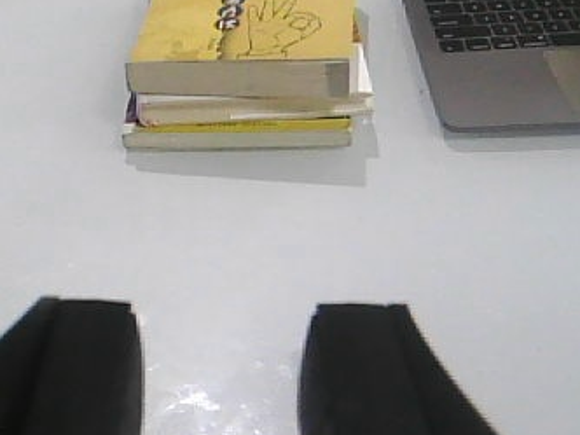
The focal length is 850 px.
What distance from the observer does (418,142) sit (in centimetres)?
57.6

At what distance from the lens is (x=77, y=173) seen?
21.90 inches

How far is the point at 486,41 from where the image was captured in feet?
2.13

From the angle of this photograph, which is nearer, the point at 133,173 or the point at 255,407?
the point at 255,407

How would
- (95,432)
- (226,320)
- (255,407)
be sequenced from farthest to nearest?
(226,320) > (255,407) > (95,432)

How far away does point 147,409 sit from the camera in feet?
1.39

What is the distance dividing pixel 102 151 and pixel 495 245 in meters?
0.26

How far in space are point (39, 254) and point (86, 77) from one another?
186 mm

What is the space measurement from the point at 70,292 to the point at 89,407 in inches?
15.86

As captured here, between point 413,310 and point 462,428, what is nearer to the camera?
point 462,428

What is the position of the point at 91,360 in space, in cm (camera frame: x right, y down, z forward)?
(-2.3, 1.7, 10.0)

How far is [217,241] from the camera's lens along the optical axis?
509 mm

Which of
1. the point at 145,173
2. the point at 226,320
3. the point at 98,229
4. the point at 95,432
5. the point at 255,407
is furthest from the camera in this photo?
the point at 145,173

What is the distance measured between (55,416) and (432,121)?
52.5 cm

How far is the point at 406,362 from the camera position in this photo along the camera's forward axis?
0.10 meters

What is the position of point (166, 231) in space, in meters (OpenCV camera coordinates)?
(-0.074, 0.009, 0.516)

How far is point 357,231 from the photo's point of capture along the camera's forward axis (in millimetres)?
515

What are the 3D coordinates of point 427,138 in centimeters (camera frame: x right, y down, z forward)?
(9.1, -5.3, 57.9)

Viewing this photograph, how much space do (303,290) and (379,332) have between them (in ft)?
1.22

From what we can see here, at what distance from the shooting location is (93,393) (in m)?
0.09

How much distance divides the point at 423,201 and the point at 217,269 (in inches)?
5.34

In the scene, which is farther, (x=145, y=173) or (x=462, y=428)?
(x=145, y=173)

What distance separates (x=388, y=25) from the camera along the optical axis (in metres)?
0.69
